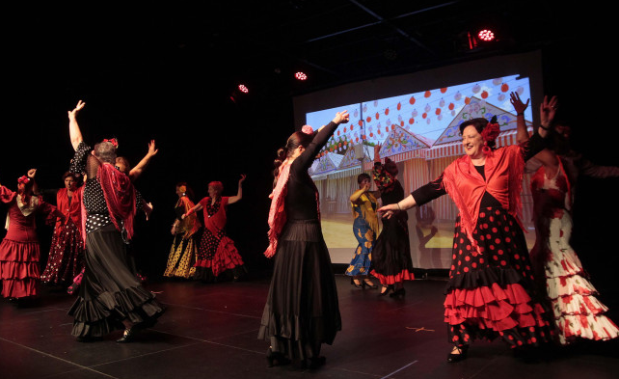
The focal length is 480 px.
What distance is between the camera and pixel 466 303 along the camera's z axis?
2.93 metres

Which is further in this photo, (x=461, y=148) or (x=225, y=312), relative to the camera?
(x=461, y=148)

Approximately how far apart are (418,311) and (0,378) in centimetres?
365

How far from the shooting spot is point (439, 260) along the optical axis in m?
7.52

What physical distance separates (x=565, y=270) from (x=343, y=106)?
19.0 ft

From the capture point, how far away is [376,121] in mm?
8183

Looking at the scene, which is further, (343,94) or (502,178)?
(343,94)

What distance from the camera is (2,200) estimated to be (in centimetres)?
571

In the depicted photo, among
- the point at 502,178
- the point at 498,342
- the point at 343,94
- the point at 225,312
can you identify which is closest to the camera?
the point at 502,178

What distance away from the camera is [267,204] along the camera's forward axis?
9.98 metres

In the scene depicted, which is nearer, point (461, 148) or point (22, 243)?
point (22, 243)

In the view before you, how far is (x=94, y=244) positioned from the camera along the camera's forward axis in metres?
3.78

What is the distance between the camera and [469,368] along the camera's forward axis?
114 inches

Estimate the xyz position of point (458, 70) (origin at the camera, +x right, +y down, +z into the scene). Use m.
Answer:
(2.32, -1.85, 7.41)

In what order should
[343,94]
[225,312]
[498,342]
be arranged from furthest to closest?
[343,94]
[225,312]
[498,342]

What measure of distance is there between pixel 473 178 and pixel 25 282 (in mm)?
5464

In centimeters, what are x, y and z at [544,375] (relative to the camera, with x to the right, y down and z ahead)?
(133, 106, 271)

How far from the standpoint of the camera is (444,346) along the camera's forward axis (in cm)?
345

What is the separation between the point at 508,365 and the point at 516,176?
1170mm

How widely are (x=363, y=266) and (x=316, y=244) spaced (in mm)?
3748

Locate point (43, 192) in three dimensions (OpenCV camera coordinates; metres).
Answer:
(-4.20, 0.05, 7.49)

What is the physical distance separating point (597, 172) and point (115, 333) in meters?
4.57

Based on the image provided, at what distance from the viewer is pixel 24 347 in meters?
3.72
